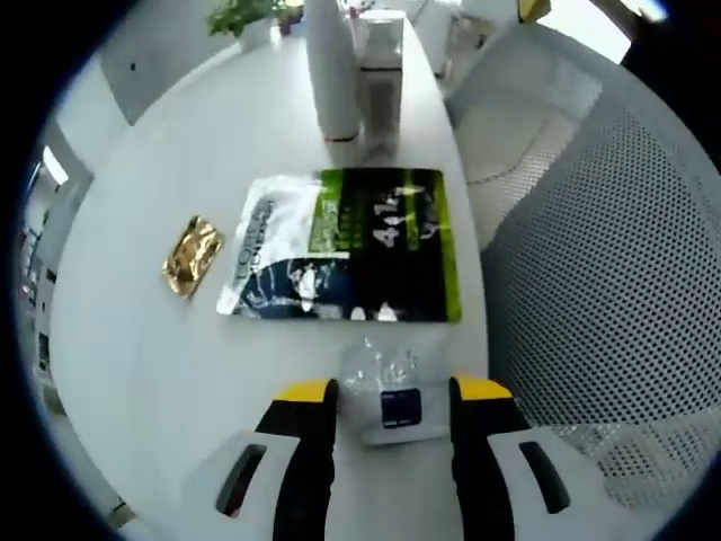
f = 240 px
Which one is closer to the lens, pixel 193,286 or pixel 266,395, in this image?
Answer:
pixel 266,395
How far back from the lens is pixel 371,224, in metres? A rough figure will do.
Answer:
0.16
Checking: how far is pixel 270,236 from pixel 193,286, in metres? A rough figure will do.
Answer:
0.08
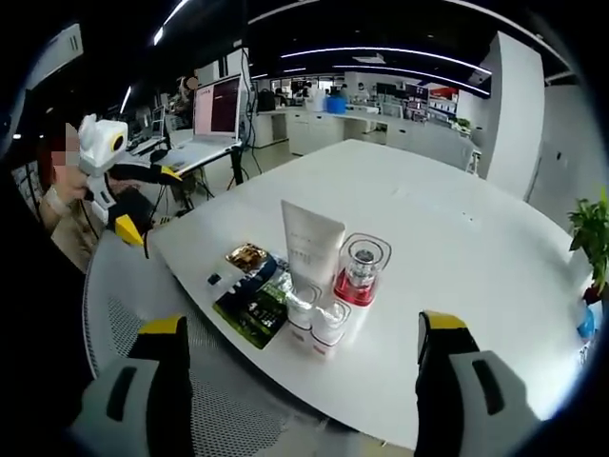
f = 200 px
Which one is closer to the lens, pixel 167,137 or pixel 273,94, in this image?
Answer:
pixel 167,137
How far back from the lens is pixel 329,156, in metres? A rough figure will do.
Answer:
0.84
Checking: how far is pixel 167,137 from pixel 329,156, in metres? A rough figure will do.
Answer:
1.19
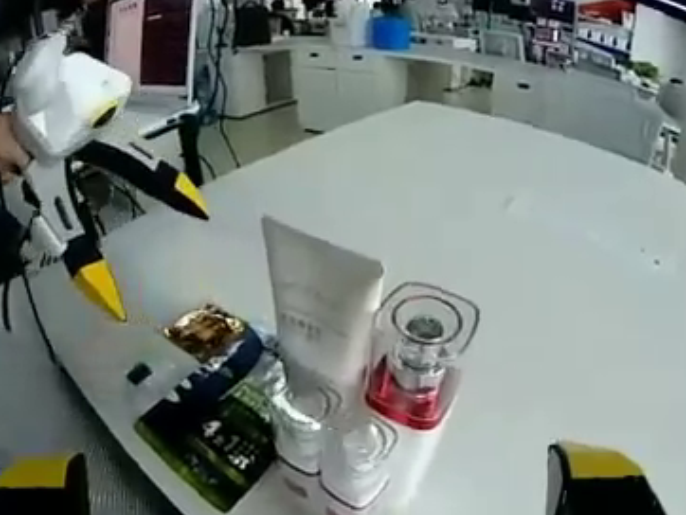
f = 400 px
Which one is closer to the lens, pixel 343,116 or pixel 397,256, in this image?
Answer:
pixel 397,256
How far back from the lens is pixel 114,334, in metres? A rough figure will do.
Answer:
0.35
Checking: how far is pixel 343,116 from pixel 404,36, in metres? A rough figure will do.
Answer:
0.79
